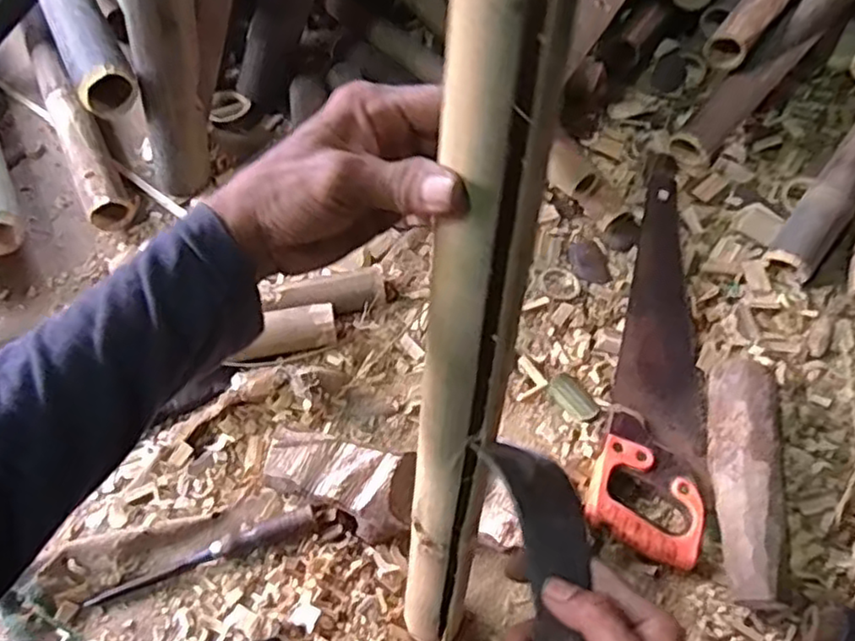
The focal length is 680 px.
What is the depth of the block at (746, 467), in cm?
70.3
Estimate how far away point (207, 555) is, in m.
0.680
